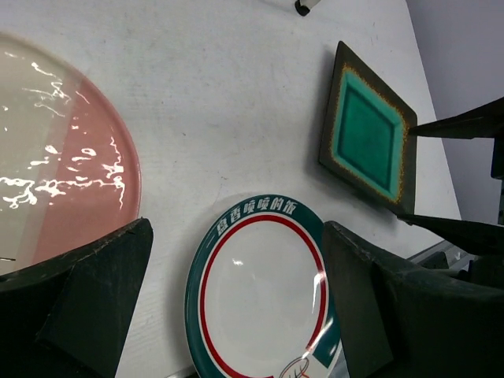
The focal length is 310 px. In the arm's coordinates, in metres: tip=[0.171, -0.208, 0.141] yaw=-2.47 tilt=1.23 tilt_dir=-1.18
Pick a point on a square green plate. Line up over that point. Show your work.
Square green plate: pixel (368, 149)
Going straight down, the gripper lands at: (143, 243)
Error right in the picture ≈ 0.309 m
Error up in the picture ≈ 0.151 m
Picture right, in the arm's axes = (cos(yaw), sin(yaw)) = (cos(-2.47), sin(-2.47)) = (-0.783, -0.622)
Picture up, in the arm's axes = (-sin(yaw), cos(yaw)) = (0.622, -0.783)
Move = error right × picture right + error up × picture up = 0.309 × (-0.783, -0.622) + 0.151 × (0.622, -0.783) = (-0.148, -0.310) m
Goal = tip + move = (0.171, -0.208) + (-0.148, -0.310) = (0.023, -0.518) m
Length of the move = √((-0.148)² + (-0.310)²) = 0.344 m
Lined up before the move (within 0.02 m)? 0.344 ≥ 0.02, so no
